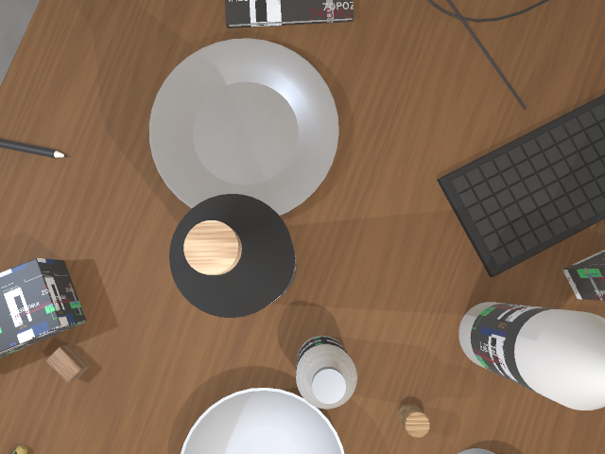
Query: closer to camera: the bottle at (x=325, y=373) or the plate at (x=244, y=125)?
(1) the bottle
(2) the plate
Result: 1
Query: Need depth of the block at (x=67, y=363) from the camera.
(1) 15.7 centimetres
(2) 54.2 centimetres
(3) 23.8 centimetres
(4) 35.9 centimetres
Result: 2
Query: how far the surface at (x=506, y=33) from the cylinder at (x=414, y=420)
(1) 47.4 centimetres
(2) 26.5 centimetres
Result: 1
Query: Find the distance between the surface at (x=46, y=379) and the camera.
(1) 56.4 centimetres
(2) 12.3 centimetres
(3) 26.3 centimetres
(4) 120.7 centimetres
Result: 1
Query: How distant is the plate at (x=244, y=125) from the bottle at (x=325, y=373)?
(1) 44.3 centimetres
(2) 63.0 centimetres
(3) 31.1 centimetres
(4) 89.5 centimetres
Result: 3
